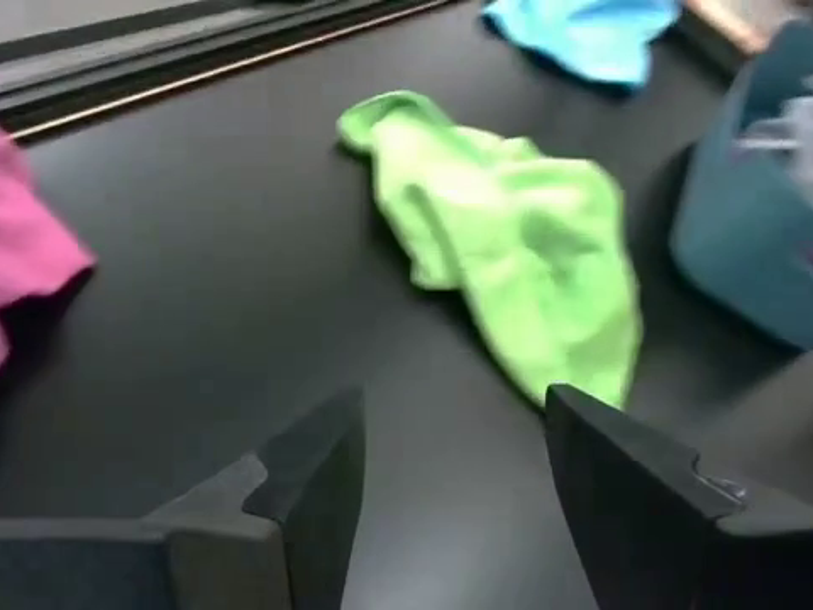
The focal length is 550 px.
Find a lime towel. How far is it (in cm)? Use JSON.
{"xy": [502, 214], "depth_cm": 36.3}
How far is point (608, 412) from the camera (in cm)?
9.0
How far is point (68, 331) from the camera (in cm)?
28.9
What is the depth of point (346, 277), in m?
0.355
